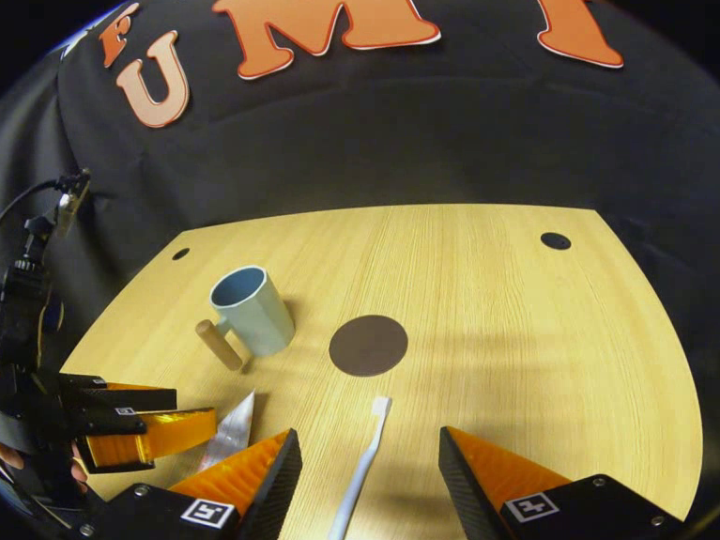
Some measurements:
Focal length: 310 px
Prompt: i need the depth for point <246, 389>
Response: Around 28.3 cm.

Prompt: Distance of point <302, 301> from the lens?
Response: Around 38.9 cm.

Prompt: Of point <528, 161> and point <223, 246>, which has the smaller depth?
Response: Point <528, 161>.

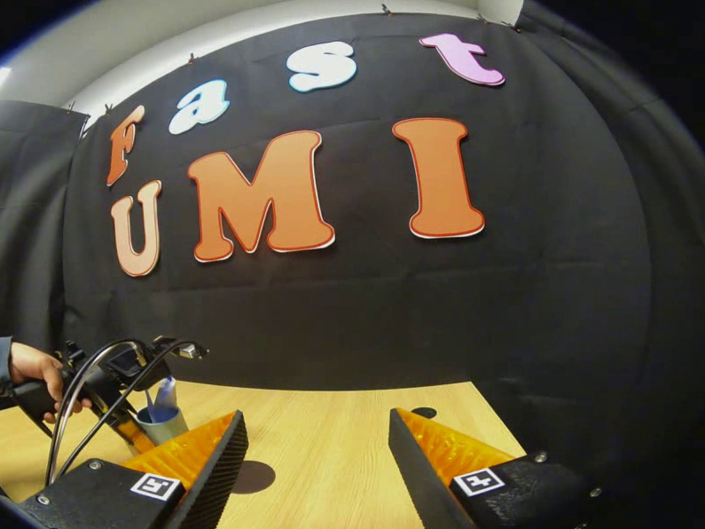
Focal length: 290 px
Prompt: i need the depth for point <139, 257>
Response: Around 69.7 cm.

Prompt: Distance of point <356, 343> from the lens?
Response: Around 58.2 cm.

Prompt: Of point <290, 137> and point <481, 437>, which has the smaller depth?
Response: Point <481, 437>.

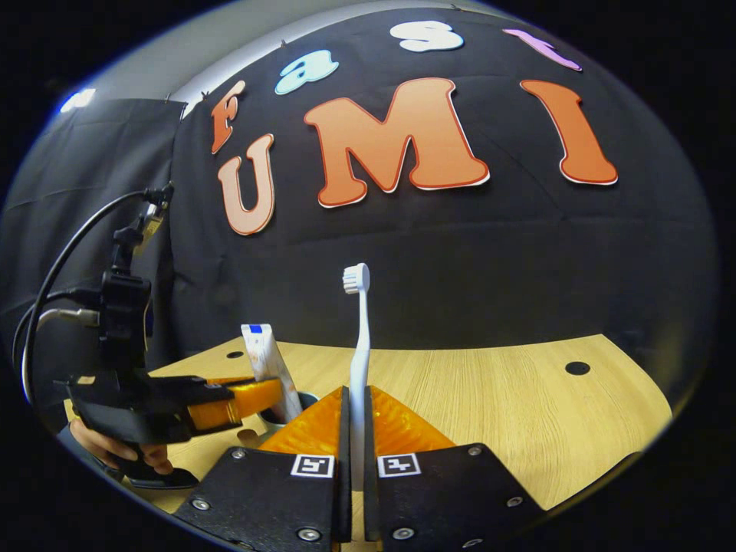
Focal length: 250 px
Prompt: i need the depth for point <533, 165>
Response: Around 32.9 cm.

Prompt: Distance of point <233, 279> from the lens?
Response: Around 76.0 cm.

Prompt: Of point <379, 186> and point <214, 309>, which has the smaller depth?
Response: Point <379, 186>.

